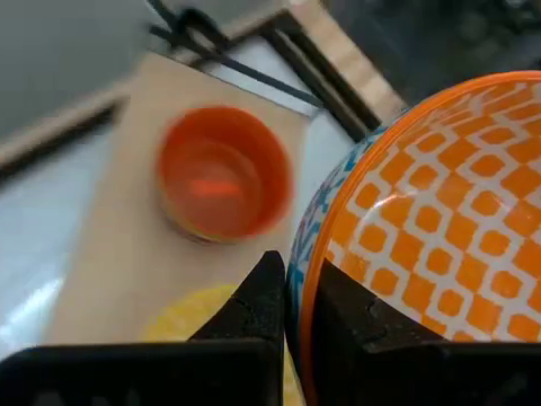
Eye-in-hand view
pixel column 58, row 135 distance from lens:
41 cm
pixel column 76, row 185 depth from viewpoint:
42 cm
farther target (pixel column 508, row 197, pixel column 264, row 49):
Pixel column 264, row 49
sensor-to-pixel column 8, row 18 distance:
44 cm
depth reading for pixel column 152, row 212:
33 cm
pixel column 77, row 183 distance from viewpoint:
42 cm
